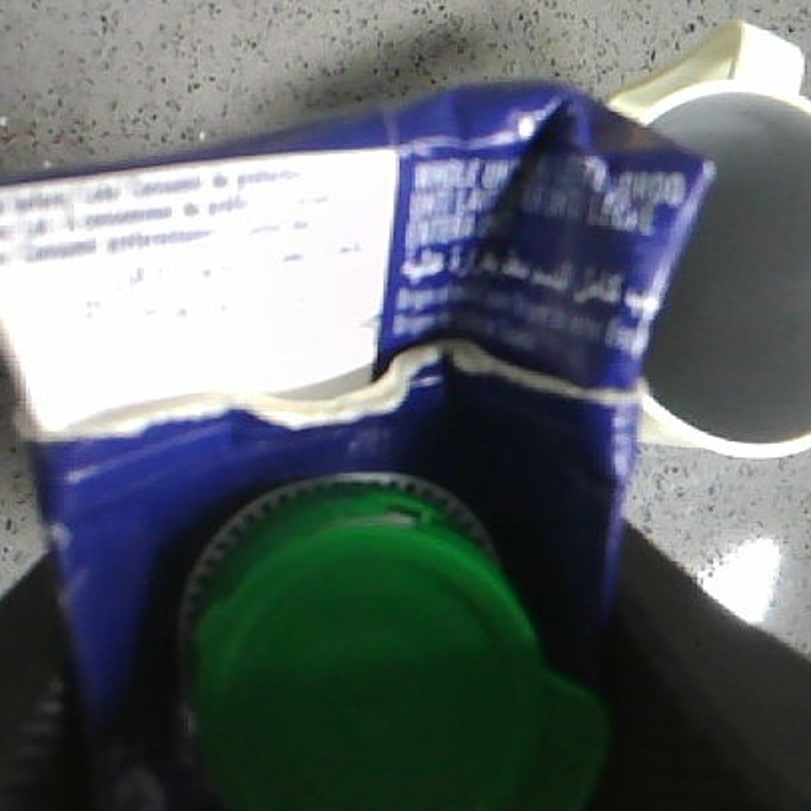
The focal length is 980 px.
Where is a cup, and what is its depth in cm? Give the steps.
Location: (778, 332)
Edge pixels: (743, 23), (784, 455)
Apparent size = sqrt((784 - 743)^2 + (455 - 23)^2) = 434 px
Real size ≈ 10.7 cm
Distance from the camera = focal length * real size / apparent size = 980 * 10.7 / 434 = 24.2 cm
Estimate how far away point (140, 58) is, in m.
0.293
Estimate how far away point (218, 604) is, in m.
0.076
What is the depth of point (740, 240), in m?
0.267
